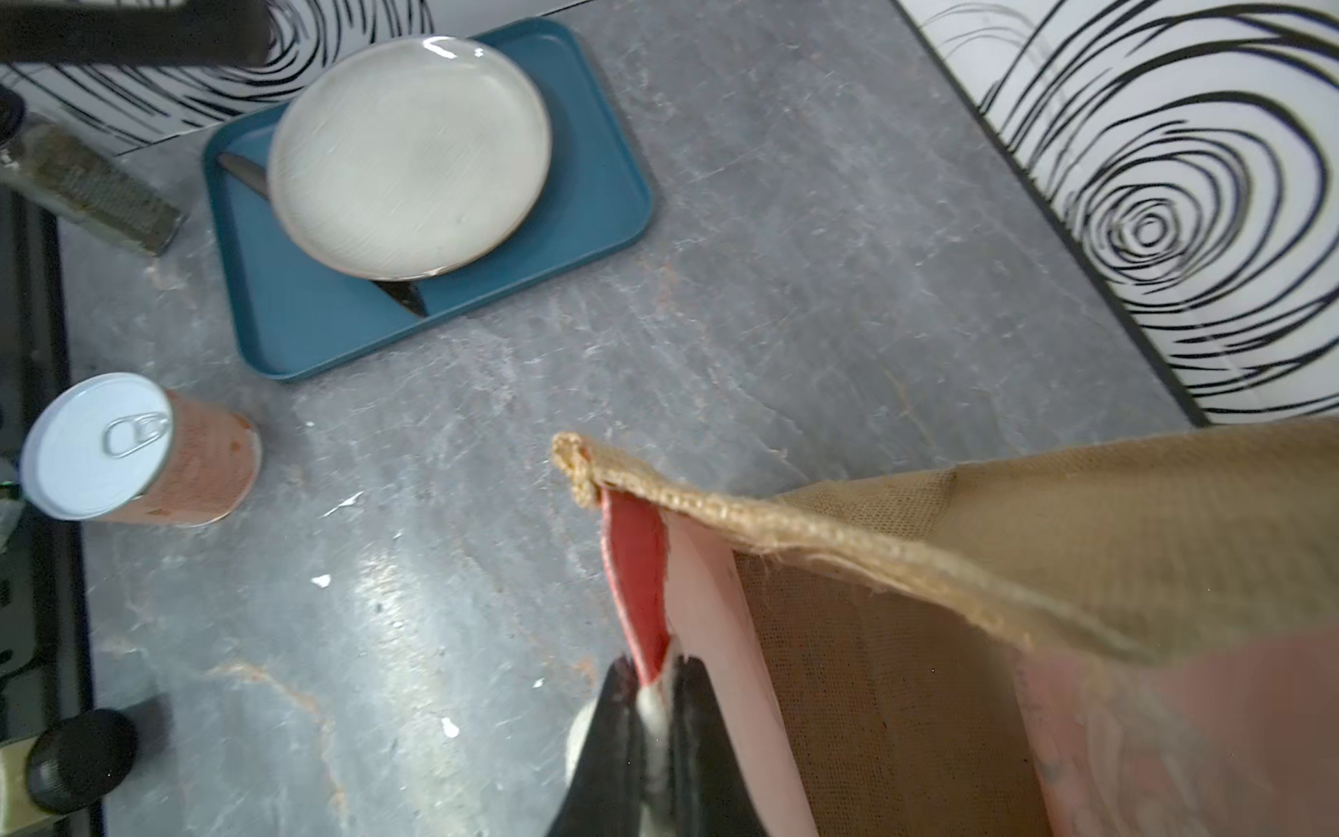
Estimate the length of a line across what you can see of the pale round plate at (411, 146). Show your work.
Real size ≈ 20.5 cm
Edges: (280, 223), (539, 94)
Size in the image = √((539 − 280)² + (223 − 94)²) = 289 px
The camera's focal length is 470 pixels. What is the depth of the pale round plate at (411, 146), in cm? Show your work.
Distance = focal length × real size / size in the image = 470 × 20.5 / 289 = 33.3 cm
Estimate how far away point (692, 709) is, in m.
0.077
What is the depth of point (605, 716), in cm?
7.7
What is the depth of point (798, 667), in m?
0.273
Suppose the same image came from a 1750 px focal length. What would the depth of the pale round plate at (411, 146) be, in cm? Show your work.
Distance = focal length × real size / size in the image = 1750 × 20.5 / 289 = 124.1 cm
